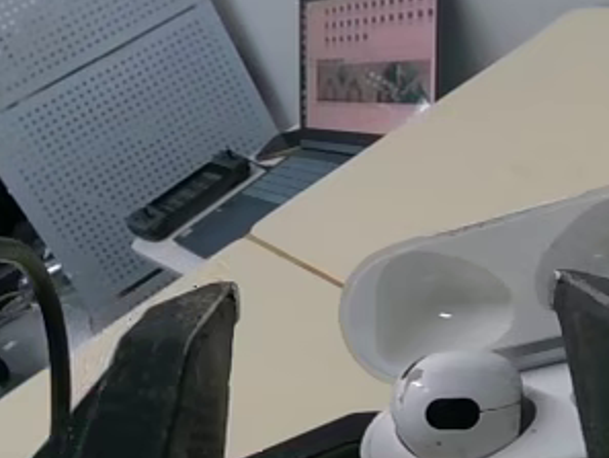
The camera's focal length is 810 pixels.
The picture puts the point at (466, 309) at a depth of 116 mm.
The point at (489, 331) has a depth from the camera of 115 mm.
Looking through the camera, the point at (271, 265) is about 599 mm away.
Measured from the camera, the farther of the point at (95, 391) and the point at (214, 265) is the point at (214, 265).
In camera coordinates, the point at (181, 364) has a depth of 75 mm.
